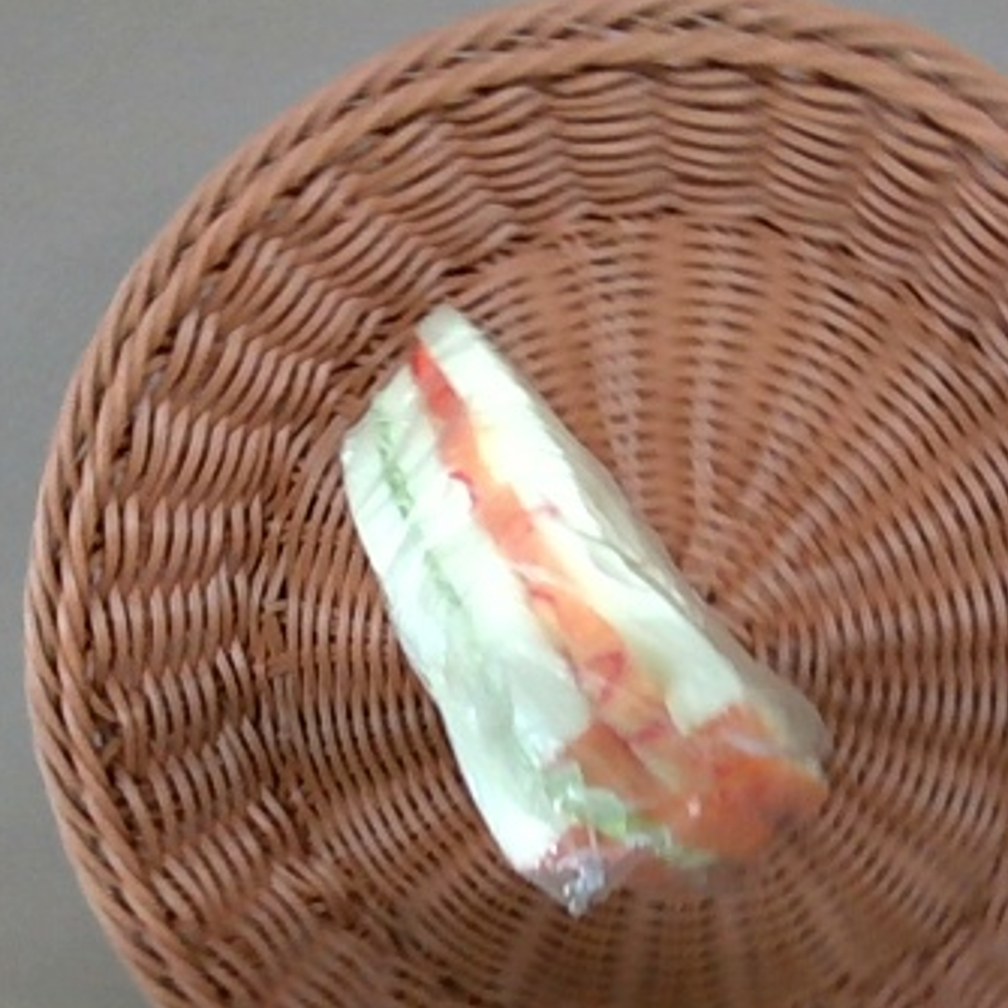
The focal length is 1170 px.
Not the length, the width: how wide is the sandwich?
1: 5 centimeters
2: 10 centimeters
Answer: 1: 5 centimeters
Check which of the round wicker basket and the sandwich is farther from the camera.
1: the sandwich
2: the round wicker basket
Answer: 2: the round wicker basket
